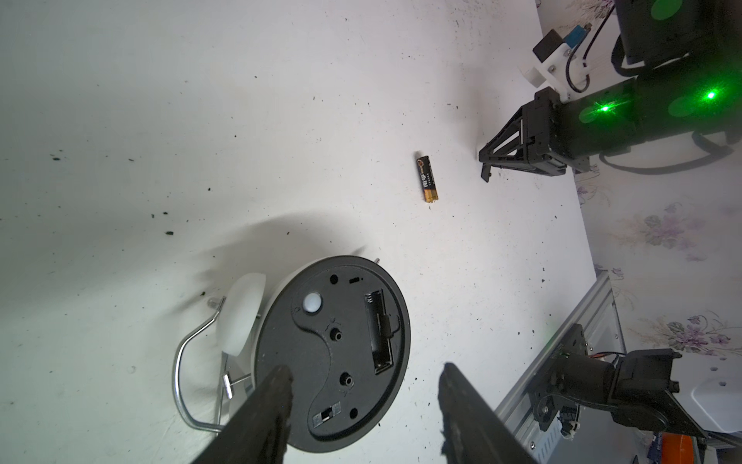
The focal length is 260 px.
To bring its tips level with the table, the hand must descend 5.2 inches.
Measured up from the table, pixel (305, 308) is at 2.1 inches.
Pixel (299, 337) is 2.2 inches above the table.
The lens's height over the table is 8.6 inches.
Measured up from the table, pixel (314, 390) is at 2.2 inches.
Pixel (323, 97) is 0.0 inches above the table.
